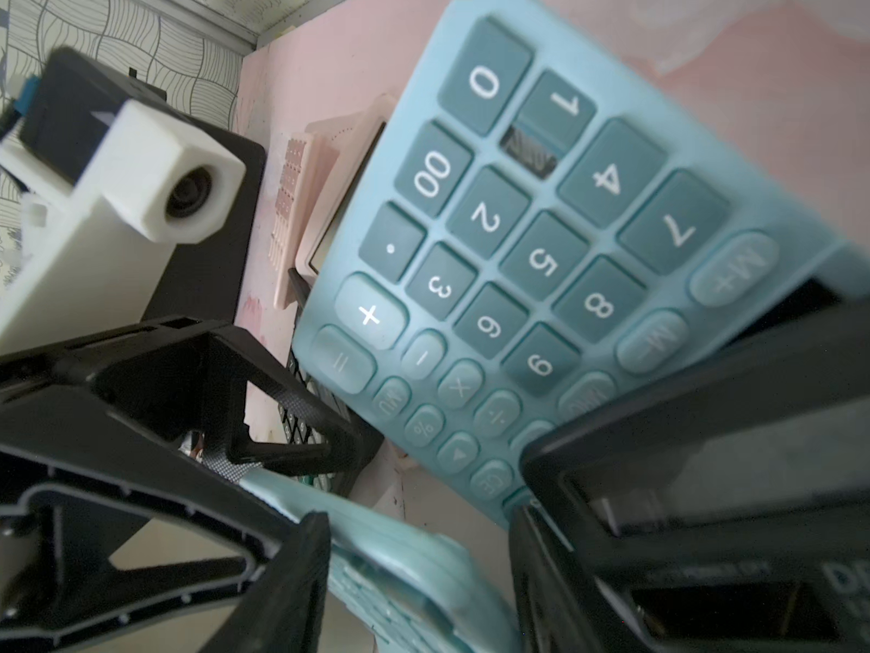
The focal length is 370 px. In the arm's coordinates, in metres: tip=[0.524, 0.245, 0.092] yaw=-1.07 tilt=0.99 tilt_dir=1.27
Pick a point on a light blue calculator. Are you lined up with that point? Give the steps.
Light blue calculator: pixel (564, 243)
Where the gripper would land if lowered straight down: (504, 498)
Offset right in the image ≈ 0.038 m
Offset up in the image ≈ 0.065 m
Image right, in the arm's axes = (cos(yaw), sin(yaw)) = (cos(-1.07), sin(-1.07)) = (0.480, -0.877)
Image up, in the arm's axes = (-sin(yaw), cos(yaw)) = (0.877, 0.480)
Move = offset right × image right + offset up × image up = 0.038 × (0.480, -0.877) + 0.065 × (0.877, 0.480) = (0.075, -0.002) m
Goal = tip + move = (0.524, 0.245) + (0.075, -0.002) = (0.599, 0.243) m
Length of the move = √(0.075² + (-0.002)²) = 0.075 m
Lined up (within 0.02 m)? 0.075 ≥ 0.02, so no
